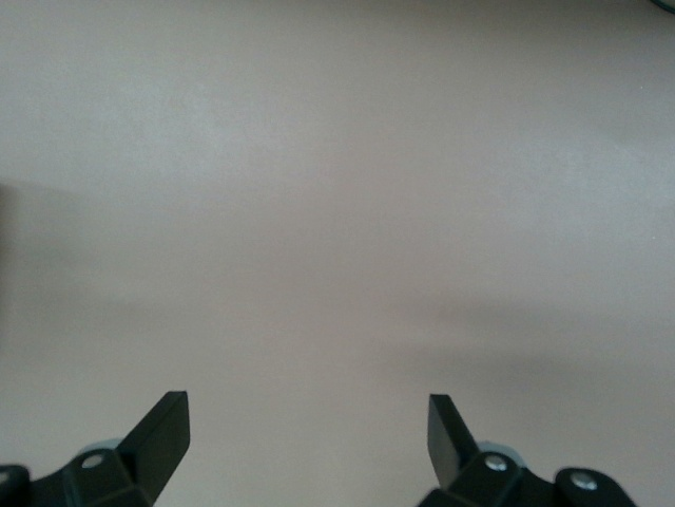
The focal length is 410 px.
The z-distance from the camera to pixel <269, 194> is 539 mm.
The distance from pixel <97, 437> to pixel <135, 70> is 517 mm.
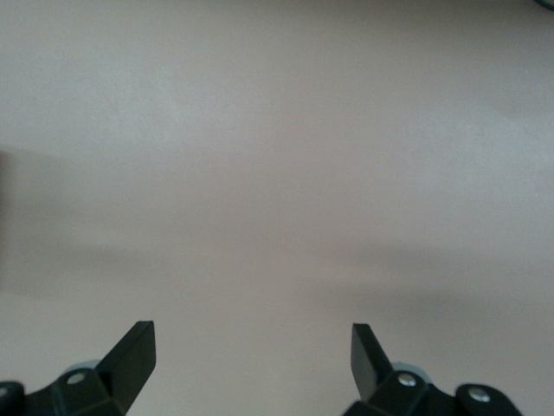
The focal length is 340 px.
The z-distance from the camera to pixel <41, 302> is 578 mm.
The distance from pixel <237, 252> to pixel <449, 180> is 362 mm.
